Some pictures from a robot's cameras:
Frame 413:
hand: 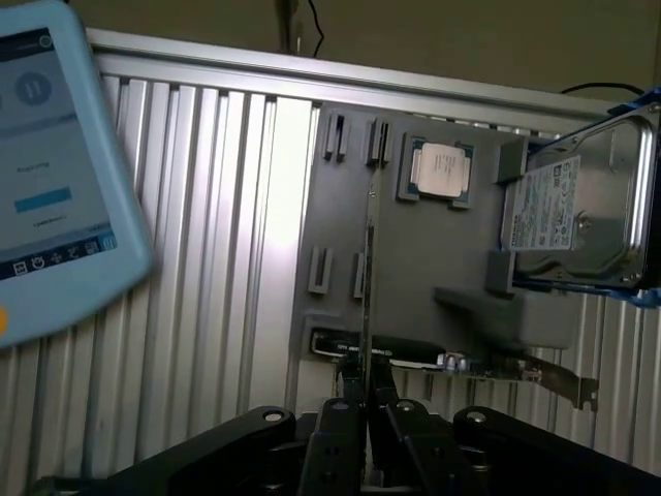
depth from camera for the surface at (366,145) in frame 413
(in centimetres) 33.9 centimeters.
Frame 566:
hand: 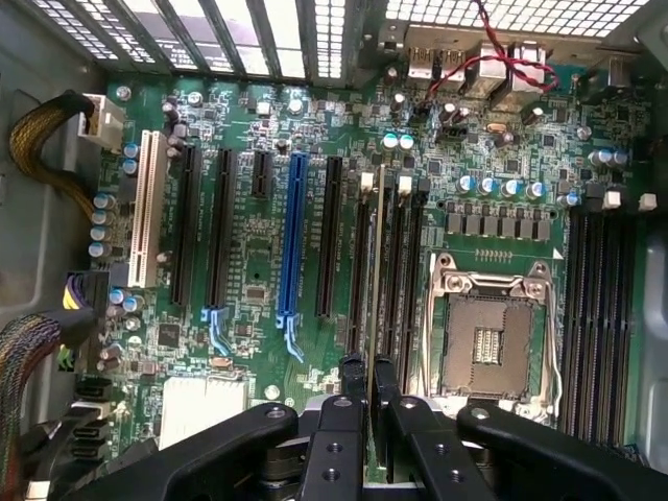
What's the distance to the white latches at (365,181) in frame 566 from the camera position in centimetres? Maybe 22.0 centimeters.
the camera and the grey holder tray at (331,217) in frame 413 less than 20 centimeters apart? no
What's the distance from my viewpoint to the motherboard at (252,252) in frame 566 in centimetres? It's 23.8 centimeters away.
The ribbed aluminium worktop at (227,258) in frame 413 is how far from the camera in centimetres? Roughly 33.6 centimeters from the viewpoint.
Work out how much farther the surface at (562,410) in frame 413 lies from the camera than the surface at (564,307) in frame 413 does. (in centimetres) My estimate is 15.0 centimeters.
